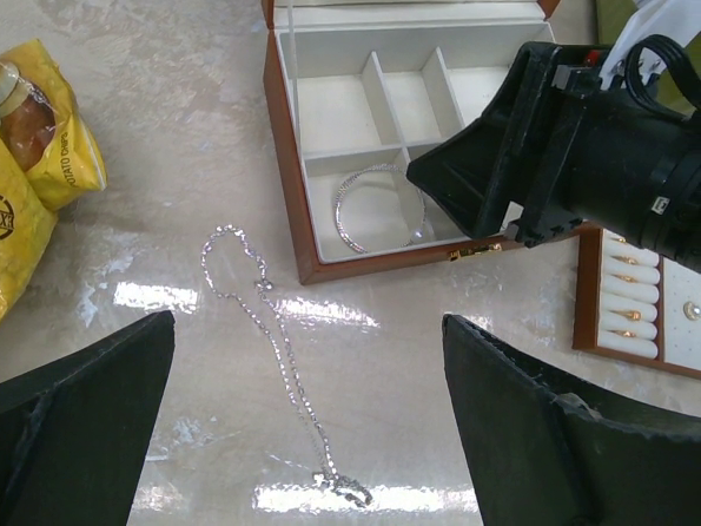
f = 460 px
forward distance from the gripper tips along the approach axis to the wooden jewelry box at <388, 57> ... 27.7cm
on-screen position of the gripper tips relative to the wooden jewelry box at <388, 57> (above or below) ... Below
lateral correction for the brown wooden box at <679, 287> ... 30.0cm to the right
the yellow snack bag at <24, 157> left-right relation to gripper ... Left
